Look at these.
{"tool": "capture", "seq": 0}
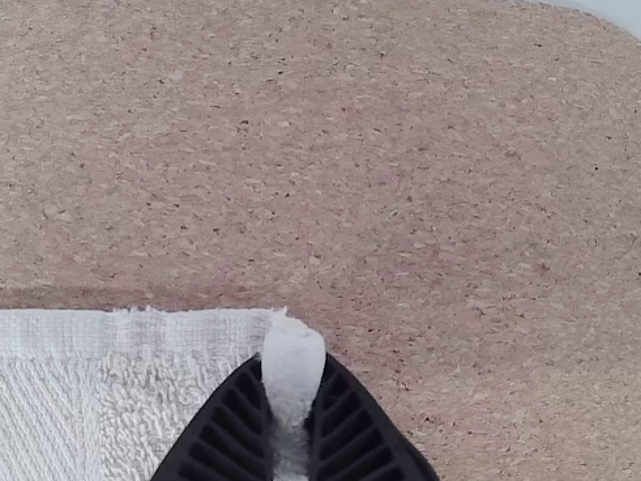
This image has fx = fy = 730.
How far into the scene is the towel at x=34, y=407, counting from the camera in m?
0.122 meters.
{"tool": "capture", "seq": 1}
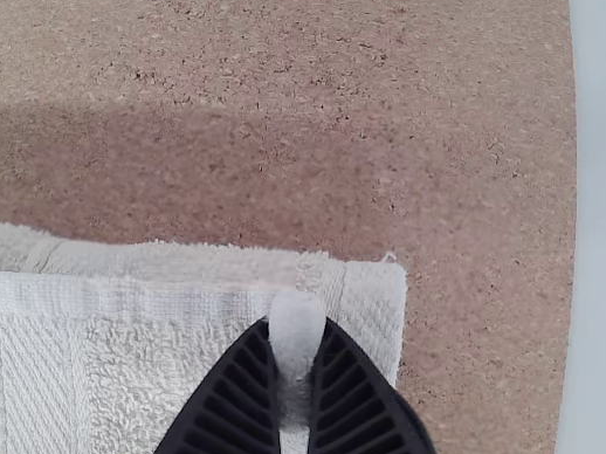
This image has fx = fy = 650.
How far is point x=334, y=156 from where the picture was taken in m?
0.173 meters.
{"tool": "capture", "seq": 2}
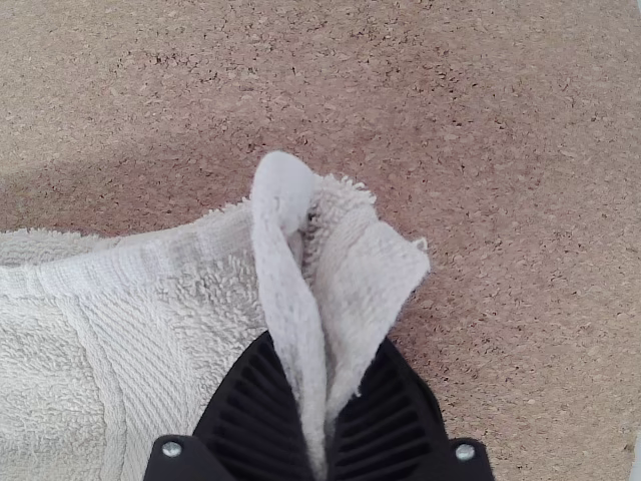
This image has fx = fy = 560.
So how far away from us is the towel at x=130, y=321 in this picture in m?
0.125 meters.
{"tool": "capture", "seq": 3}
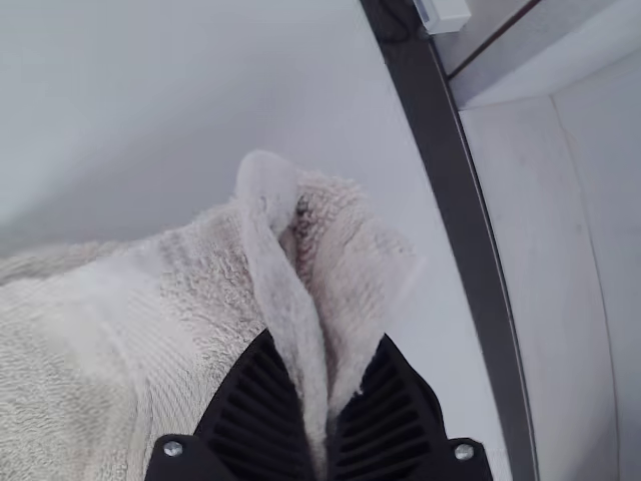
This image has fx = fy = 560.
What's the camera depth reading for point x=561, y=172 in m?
0.542 meters.
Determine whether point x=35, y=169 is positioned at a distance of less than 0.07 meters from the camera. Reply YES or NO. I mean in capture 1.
NO.
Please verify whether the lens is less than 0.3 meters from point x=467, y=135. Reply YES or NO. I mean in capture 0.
YES.
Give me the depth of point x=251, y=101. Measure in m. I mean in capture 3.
0.166 meters.
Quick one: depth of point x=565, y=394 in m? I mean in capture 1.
0.165 meters.
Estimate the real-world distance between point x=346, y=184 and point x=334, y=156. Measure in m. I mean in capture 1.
0.008 meters.
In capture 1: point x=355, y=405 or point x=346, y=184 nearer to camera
Point x=355, y=405.
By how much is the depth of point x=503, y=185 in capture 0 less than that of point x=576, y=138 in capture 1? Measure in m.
0.045 meters.
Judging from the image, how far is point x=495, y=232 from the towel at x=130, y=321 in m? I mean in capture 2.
0.089 meters.
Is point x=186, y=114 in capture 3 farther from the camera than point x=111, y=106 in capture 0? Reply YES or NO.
YES.
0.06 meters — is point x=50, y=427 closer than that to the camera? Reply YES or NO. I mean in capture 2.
NO.
